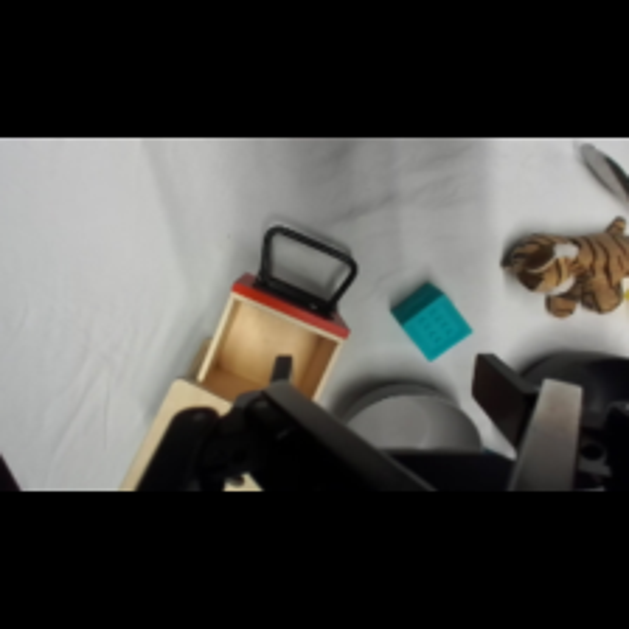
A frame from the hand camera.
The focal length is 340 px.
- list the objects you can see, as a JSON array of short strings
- ["wooden box with open drawer", "teal block", "tiger plush toy", "grey round dish", "black round item", "metallic utensil-like item", "gripper", "white cloth"]
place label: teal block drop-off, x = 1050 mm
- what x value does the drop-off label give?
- The label gives x = 1050 mm.
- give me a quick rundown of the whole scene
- A gripper is over a white cloth surface, with a small wooden box at lower left whose red-fronted drawer is pulled open and looks empty. A teal block and a grey round dish are near the middle, and a tiger plush is on the right. Part of a metallic utensil-like item shows at the upper right edge.
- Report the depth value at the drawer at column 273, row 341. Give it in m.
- 0.408 m
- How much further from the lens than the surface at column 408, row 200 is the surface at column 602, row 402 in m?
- 0.064 m
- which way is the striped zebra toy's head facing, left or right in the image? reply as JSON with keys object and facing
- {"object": "tiger plush, not a zebra", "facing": "left"}
